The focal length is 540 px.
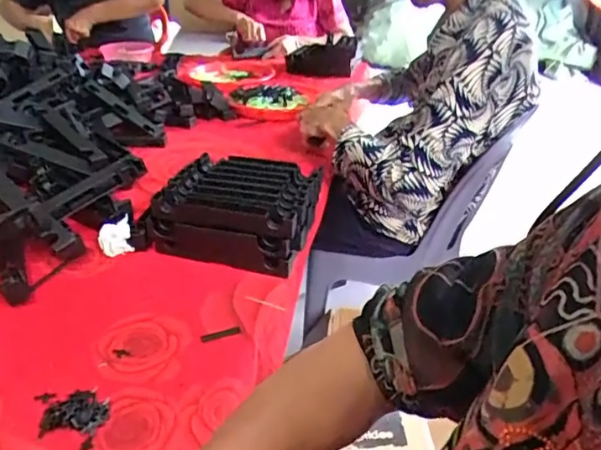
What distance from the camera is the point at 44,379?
536 millimetres

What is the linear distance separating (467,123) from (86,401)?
2.184 feet

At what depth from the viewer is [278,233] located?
27.28 inches

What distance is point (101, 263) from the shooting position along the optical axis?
0.74 metres

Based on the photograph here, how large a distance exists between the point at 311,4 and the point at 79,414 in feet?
5.81

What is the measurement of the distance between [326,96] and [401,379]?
0.87 metres

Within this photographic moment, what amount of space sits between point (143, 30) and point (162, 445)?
1736 millimetres

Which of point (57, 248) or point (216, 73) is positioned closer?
point (57, 248)

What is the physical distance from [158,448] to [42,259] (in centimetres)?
36.9

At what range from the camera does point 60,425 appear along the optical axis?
49.4cm

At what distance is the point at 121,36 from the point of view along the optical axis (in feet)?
5.73

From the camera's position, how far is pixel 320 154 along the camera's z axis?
3.553 ft

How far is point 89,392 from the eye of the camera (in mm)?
533

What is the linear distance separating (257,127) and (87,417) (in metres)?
0.85

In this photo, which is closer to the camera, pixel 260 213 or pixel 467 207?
pixel 260 213

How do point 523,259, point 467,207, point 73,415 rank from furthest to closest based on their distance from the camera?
point 467,207 → point 73,415 → point 523,259

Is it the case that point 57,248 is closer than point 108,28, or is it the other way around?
point 57,248

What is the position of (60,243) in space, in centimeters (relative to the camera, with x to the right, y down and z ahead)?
(-31.9, 2.4, 71.5)

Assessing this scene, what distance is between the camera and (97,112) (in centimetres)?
110.9

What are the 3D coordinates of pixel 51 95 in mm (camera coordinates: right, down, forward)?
(-478, -249, 1032)

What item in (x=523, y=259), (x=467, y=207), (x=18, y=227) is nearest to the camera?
(x=523, y=259)

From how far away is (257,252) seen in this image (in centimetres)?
71.7

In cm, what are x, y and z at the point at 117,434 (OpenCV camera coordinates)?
(-16.7, 19.1, 49.0)
